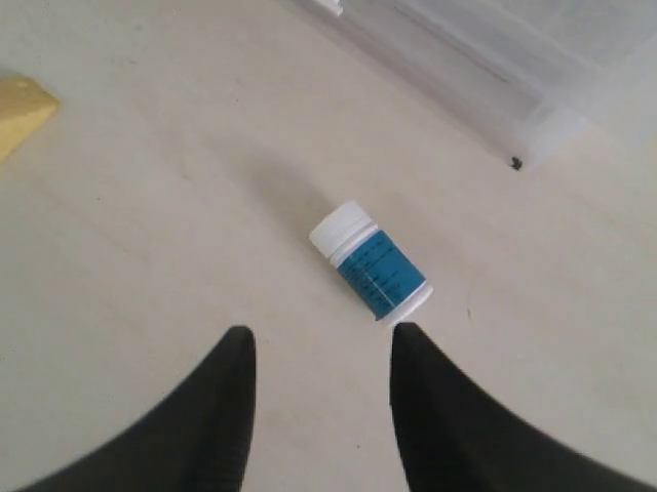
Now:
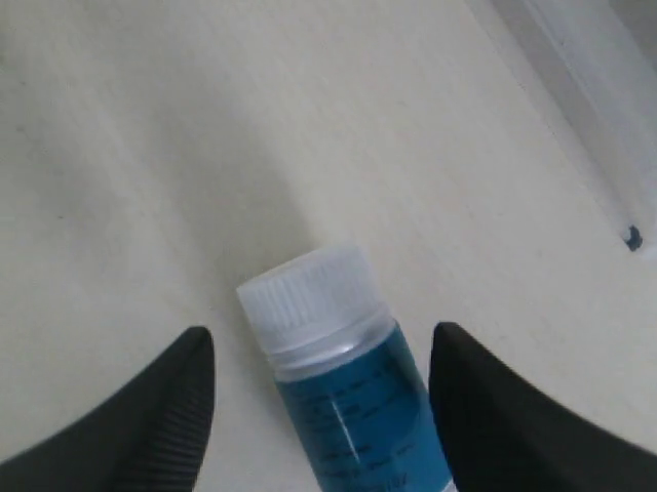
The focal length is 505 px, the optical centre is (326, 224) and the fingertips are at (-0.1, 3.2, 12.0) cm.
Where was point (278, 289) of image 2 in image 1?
[323, 226]
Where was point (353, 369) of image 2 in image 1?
[362, 246]
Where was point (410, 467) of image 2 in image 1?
[400, 279]
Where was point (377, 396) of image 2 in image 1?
[376, 255]
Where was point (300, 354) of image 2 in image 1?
[340, 250]
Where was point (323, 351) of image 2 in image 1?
[349, 245]
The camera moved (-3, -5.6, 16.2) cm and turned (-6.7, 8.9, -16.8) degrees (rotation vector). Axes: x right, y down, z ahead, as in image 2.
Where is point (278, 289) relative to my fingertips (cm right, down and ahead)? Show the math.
Match in image 1: (323, 226)
Lens distortion: small
With the camera's turn undone = (323, 226) rotated by (6.7, -8.9, 16.8) degrees = (253, 154)
Disparity in y = 154 - 289 = -135 px
Pixels from centre = 154 - 224 = -70 px
Depth = (focal length * move down - pixels from centre * move ahead) / disparity = (505 * (-5.6) - (-70) * 16.2) / (-135) = (-2828 - (-1134)) / (-135) = -1694 / (-135) = 12.5 cm
Right of the camera = (x - centre x) * depth / focal length = (278 - 326) * 12.5 / 505 = -1.2 cm
Down from the camera = (y - centre y) * depth / focal length = (289 - 224) * 12.5 / 505 = 1.6 cm
Offset = (right, down, depth) - fingertips = (-1.2, 1.6, 12.5) - (-0.1, 3.2, 12.0) = (-1.1, -1.6, 0.5) cm
Between the fingers? maybe
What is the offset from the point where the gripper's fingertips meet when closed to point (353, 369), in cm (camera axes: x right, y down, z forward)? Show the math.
Match in image 1: (362, 246)
Lens distortion: small
With the camera's turn undone = (362, 246) rotated by (6.7, -8.9, 16.8) degrees = (285, 186)
Disparity in y = 186 - 369 = -183 px
Pixels from centre = 186 - 224 = -38 px
Depth = (focal length * move down - pixels from centre * move ahead) / disparity = (505 * (-5.6) - (-38) * 16.2) / (-183) = (-2828 - (-615.6)) / (-183) = -2212.4 / (-183) = 12.1 cm
Right of the camera = (x - centre x) * depth / focal length = (353 - 326) * 12.1 / 505 = 0.6 cm
Down from the camera = (y - centre y) * depth / focal length = (369 - 224) * 12.1 / 505 = 3.5 cm
Offset = (right, down, depth) - fingertips = (0.6, 3.5, 12.1) - (-0.1, 3.2, 12.0) = (0.7, 0.3, 0.1) cm
Between the fingers? yes
